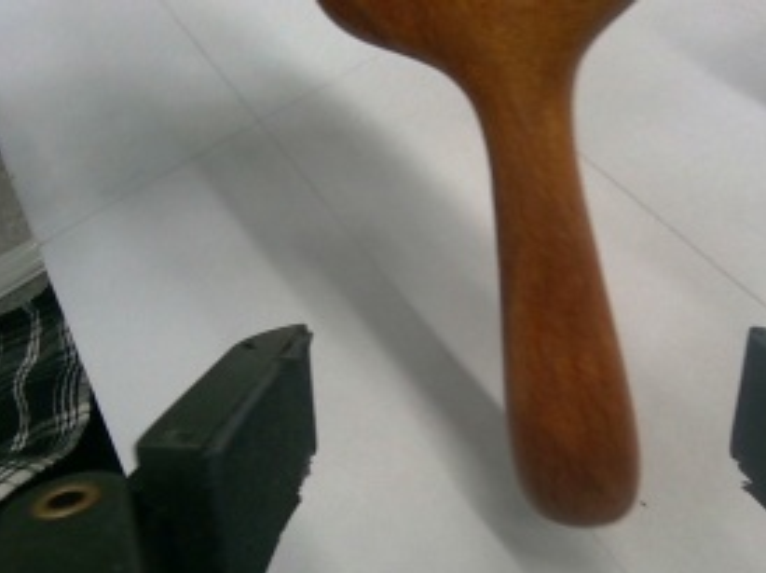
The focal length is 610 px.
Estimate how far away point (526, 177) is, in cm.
12.7
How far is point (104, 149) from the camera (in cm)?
27.9
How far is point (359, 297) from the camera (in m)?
0.221
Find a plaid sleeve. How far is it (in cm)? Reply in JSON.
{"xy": [9, 403], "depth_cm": 28.8}
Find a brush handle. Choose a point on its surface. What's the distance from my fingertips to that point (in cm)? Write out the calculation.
Where the fingertips would meet: at (516, 381), depth ~ 11.2 cm
Brush handle: at (574, 440), depth ~ 13.2 cm
Ahead = object depth - fingertip depth = 13.2 - 11.2 = 2.0 cm
Right of the fingertips ~ 1.4 cm
Down from the fingertips ~ 1.4 cm
Total distance = sqrt(ahead**2 + right**2 + down**2) = sqrt(2.0**2 + 1.4**2 + 1.4**2) = 2.8 cm
